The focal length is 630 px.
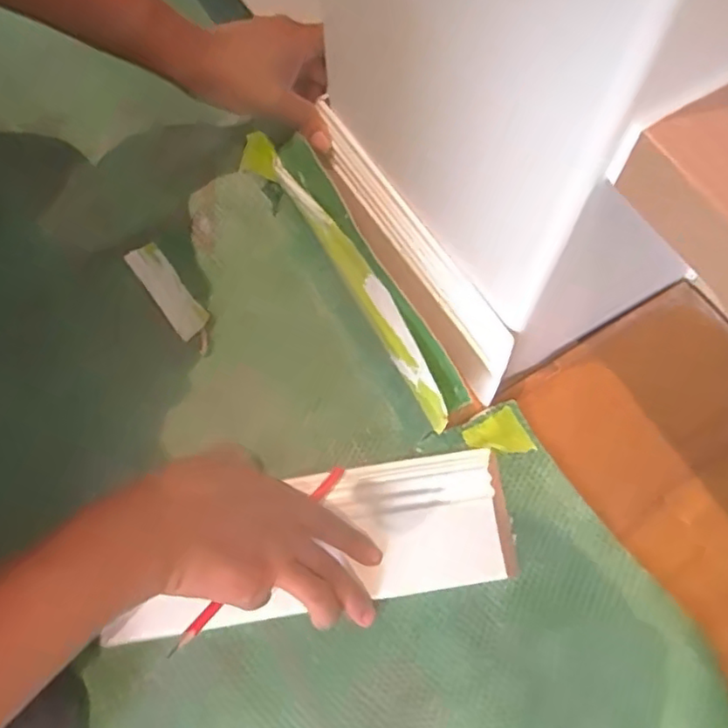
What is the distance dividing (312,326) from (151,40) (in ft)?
0.793

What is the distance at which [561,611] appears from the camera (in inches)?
17.68

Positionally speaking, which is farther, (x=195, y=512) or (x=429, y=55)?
(x=429, y=55)

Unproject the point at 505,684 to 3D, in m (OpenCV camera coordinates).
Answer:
(0.097, 0.220, 0.432)

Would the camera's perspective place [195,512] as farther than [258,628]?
No

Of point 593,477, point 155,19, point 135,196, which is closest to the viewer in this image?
point 155,19

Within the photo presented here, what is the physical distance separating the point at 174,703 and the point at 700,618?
0.370 meters

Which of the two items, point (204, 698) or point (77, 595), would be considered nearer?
point (77, 595)

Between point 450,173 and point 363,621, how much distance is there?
441 mm

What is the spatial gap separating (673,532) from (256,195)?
17.59 inches

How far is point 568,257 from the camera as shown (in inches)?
25.72

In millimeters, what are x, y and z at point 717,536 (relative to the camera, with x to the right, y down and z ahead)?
(258, 126, 462)

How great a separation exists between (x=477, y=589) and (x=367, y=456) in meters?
0.127

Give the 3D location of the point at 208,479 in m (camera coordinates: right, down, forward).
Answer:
(-0.098, 0.073, 0.397)

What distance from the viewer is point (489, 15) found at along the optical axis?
45.7cm

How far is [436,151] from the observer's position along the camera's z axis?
2.107 feet

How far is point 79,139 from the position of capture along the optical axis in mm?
626

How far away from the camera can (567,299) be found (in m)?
0.690

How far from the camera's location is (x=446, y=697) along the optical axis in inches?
16.99

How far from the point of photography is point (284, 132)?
1.857 feet

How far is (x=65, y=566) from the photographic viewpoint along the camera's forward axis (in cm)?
33.8

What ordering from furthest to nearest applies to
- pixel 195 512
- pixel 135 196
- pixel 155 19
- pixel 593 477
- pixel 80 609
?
pixel 135 196 > pixel 593 477 > pixel 155 19 > pixel 195 512 > pixel 80 609

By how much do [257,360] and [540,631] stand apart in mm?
303
